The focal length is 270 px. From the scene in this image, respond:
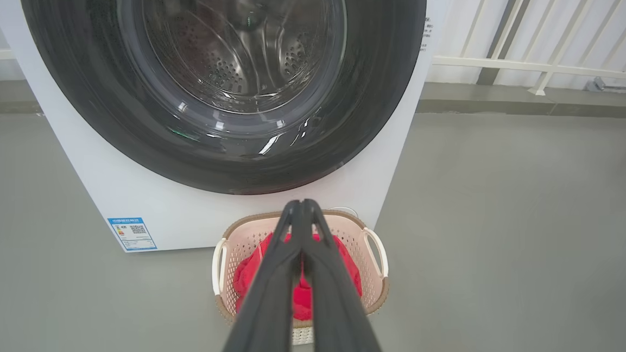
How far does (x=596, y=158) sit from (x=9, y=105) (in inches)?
94.54

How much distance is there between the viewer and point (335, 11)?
35.1cm

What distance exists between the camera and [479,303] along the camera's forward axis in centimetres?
55.6

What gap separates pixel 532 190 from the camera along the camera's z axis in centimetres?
87.5

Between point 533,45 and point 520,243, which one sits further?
point 533,45

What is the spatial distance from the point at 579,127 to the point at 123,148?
1.845 metres

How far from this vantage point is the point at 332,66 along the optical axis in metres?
0.393

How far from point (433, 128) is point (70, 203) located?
131.6cm

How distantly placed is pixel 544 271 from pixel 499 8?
122.9cm

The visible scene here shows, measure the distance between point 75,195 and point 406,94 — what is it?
0.893 m

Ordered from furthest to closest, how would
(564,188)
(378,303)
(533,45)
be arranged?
(533,45)
(564,188)
(378,303)

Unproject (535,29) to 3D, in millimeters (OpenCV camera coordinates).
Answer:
(1115, -735, 1299)

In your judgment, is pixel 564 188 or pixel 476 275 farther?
pixel 564 188

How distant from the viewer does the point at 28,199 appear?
2.280ft

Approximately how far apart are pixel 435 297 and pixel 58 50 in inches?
28.83

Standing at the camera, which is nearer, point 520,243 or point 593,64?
point 520,243

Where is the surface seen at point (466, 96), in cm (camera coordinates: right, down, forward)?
(79.2, -40.9, 137.8)

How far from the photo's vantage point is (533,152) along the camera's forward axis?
3.515 feet

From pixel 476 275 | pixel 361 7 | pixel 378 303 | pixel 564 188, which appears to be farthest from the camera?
pixel 564 188

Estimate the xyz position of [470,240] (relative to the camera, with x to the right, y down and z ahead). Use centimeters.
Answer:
(39.9, 16.3, 69.1)

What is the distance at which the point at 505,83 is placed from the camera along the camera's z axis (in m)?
1.538

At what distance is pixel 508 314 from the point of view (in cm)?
54.3

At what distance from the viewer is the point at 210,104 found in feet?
1.409
